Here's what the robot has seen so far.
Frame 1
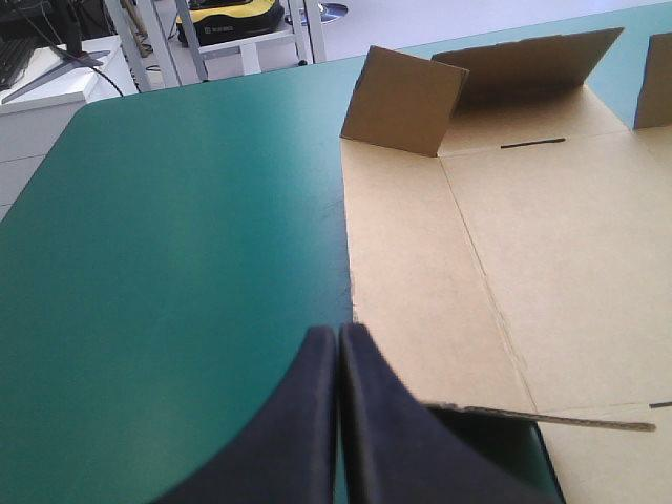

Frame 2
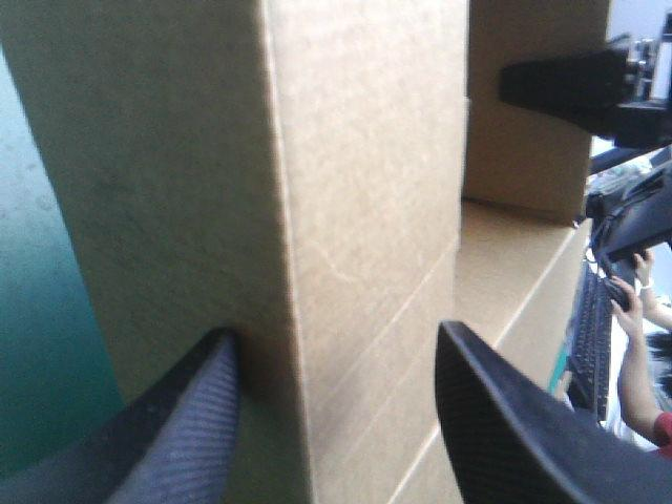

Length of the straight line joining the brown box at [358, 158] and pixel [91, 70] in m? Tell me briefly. Roughly 0.061 m.
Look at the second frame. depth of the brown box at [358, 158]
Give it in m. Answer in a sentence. I'd estimate 0.115 m.
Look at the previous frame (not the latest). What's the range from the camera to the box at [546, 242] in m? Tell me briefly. 0.384 m or so.
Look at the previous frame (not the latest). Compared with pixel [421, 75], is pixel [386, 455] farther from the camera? nope
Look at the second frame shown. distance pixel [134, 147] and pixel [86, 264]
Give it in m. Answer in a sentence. They're about 0.052 m apart.
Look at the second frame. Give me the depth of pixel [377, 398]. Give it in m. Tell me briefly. 0.148 m from the camera.
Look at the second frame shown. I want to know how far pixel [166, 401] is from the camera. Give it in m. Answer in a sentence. It's 0.084 m away.
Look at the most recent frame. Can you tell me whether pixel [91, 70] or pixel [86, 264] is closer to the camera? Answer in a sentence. I'd say pixel [91, 70].
